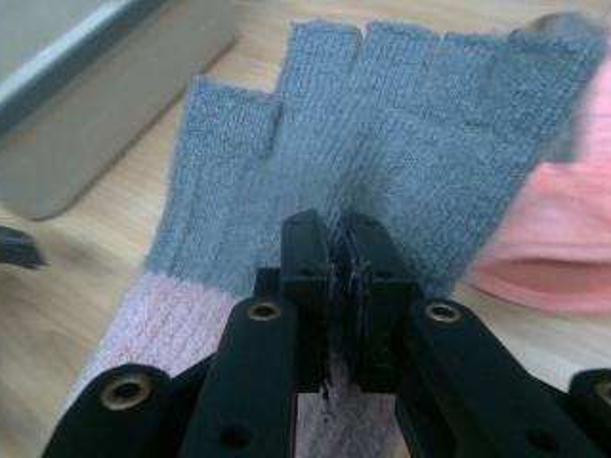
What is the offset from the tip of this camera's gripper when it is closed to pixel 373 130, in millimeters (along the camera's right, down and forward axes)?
(16, -35, 9)

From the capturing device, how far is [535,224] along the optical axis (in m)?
0.194

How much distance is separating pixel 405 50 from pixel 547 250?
118 millimetres

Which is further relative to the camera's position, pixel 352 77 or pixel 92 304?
pixel 92 304

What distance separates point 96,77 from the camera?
25.5 cm

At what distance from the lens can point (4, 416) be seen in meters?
0.213

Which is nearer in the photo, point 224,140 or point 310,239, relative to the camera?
point 310,239

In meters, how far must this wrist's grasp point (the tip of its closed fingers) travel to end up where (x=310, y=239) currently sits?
0.023

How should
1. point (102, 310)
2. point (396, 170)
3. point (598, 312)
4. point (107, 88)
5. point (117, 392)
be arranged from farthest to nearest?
point (107, 88), point (102, 310), point (598, 312), point (396, 170), point (117, 392)

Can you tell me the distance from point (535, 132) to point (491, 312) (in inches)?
5.62

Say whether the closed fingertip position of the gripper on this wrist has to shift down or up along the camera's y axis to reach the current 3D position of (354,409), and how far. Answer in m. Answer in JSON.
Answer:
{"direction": "down", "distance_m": 0.032}

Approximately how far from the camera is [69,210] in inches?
11.19

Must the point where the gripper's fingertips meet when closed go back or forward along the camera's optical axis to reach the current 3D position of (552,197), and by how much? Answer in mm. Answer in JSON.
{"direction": "forward", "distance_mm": 90}

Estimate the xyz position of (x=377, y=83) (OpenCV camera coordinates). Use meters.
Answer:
(0.021, -0.044, 0.126)

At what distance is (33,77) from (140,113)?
0.086 metres

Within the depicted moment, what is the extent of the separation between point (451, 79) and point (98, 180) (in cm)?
26.5

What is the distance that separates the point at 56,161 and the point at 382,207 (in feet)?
0.760

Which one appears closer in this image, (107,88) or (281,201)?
(281,201)

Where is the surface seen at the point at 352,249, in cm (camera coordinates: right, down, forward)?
(1.0, 0.4, 9.1)

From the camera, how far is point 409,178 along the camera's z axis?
0.114m

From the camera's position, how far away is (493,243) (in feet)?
0.655

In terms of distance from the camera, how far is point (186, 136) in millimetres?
135

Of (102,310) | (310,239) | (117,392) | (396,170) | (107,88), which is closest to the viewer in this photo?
(117,392)

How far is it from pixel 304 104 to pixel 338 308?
69 mm

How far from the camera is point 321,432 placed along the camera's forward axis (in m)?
0.088

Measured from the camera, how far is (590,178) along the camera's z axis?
0.211 meters

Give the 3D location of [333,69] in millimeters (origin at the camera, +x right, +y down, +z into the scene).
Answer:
(9, -51, 133)
